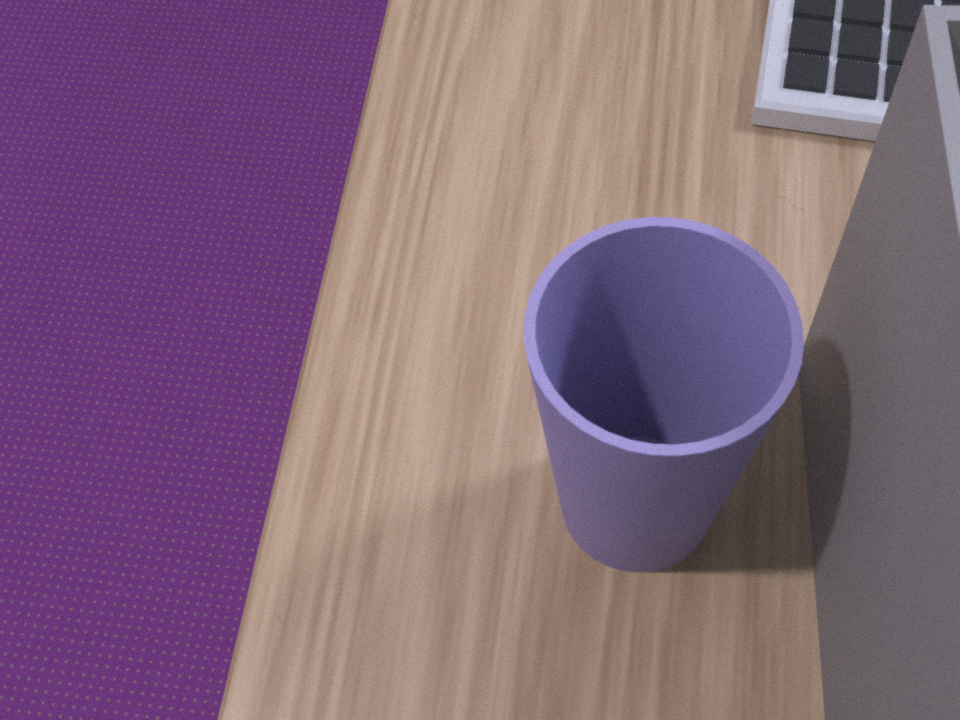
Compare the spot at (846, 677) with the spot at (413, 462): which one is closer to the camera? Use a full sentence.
Of the spot at (846, 677) and the spot at (413, 462), the shallower in depth is the spot at (846, 677).
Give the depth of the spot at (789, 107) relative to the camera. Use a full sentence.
The picture puts the spot at (789, 107) at a depth of 0.484 meters.
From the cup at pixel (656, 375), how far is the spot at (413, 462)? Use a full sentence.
The straight-line distance between the cup at pixel (656, 375) and the spot at (413, 462) is 0.091 meters.
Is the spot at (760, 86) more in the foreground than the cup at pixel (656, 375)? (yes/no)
No
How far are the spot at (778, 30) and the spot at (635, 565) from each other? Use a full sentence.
The distance separating the spot at (778, 30) and the spot at (635, 565) is roughly 0.232 meters.
